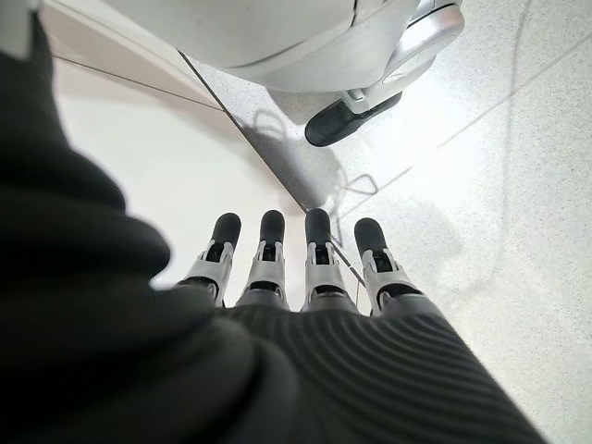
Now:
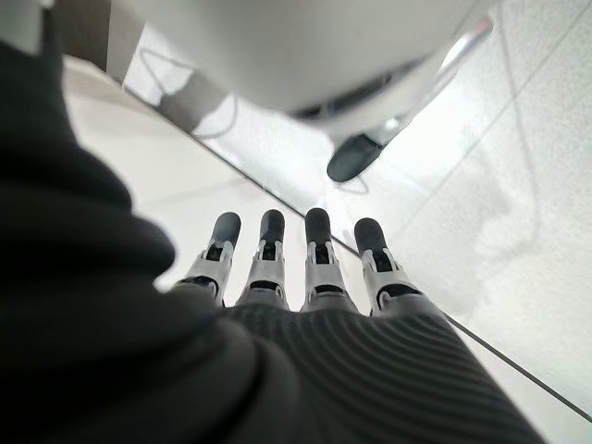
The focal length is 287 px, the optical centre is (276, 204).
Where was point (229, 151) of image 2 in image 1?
[221, 88]
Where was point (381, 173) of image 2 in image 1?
[355, 147]
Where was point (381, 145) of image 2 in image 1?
[361, 119]
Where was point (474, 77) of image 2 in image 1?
[465, 76]
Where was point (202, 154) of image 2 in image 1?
[190, 78]
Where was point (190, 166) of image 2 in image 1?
[171, 78]
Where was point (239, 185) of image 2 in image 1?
[217, 117]
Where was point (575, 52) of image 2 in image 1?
[564, 76]
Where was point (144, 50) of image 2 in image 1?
out of view
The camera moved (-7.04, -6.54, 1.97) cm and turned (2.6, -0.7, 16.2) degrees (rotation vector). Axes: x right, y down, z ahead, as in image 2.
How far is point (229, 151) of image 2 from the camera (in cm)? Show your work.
In image 1: (221, 88)
Lens distortion: small
Corrected for the turn = (221, 88) rotated by (-2.6, 0.7, -16.2) degrees = (198, 122)
Parallax in x = 198 − 229 = -31 px
Pixels from centre = 198 − 276 = -78 px
Depth = (focal length × move right − pixels from centre × move ahead) / parallax = (287 × (-7.04) − (-78) × 1.97) / (-31) = (-2020.48 − (-153.66)) / (-31) = -1866.82 / (-31) = 60.2 cm
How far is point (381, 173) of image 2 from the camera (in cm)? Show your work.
In image 1: (355, 147)
Lens distortion: small
Corrected for the turn = (355, 147) rotated by (-2.6, 0.7, -16.2) degrees = (341, 140)
Parallax in x = 341 − 381 = -40 px
Pixels from centre = 341 − 276 = 65 px
Depth = (focal length × move right − pixels from centre × move ahead) / parallax = (287 × (-7.04) − 65 × 1.97) / (-40) = (-2020.48 − 128.05) / (-40) = -2148.53 / (-40) = 53.7 cm
